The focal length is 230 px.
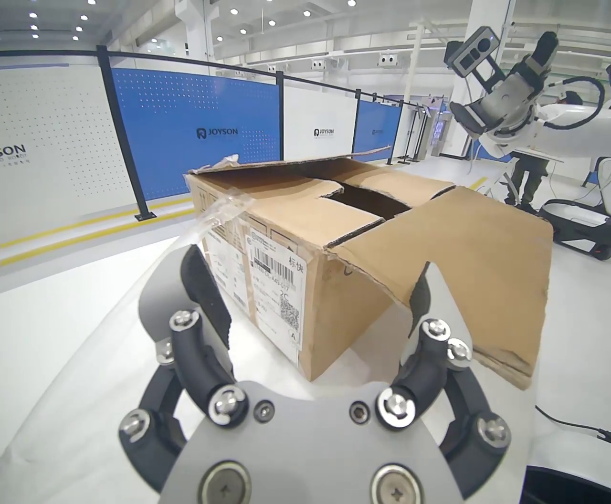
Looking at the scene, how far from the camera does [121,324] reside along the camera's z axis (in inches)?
10.91

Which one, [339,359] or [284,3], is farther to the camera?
[284,3]

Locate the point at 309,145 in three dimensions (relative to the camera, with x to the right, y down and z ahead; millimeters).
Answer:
(-6, -1328, 2826)

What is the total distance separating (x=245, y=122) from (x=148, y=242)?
1.409m

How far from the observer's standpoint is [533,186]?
2306mm

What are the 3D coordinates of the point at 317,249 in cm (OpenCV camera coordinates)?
(0.5, -0.2, 15.1)

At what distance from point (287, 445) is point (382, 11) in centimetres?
690.9

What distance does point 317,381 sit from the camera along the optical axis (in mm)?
235

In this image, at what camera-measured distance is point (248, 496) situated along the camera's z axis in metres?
0.044

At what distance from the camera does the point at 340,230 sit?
0.552ft

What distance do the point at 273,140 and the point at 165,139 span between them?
107.3cm

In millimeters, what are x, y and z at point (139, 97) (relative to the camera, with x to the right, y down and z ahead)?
(-1215, -1103, 1536)

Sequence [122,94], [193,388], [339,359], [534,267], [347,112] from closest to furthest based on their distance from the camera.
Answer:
[193,388], [534,267], [339,359], [122,94], [347,112]

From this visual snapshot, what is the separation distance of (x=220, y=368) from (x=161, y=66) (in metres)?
2.326

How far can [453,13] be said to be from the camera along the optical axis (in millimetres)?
3850

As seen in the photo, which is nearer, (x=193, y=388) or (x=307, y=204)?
(x=193, y=388)

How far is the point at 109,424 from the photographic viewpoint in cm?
18.8

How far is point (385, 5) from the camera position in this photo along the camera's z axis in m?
4.298

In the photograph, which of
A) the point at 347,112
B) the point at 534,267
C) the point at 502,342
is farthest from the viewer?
the point at 347,112

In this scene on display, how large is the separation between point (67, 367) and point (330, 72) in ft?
22.272

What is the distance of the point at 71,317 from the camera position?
0.279 m

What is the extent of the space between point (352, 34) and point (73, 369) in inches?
275.79

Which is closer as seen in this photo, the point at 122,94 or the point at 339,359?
the point at 339,359
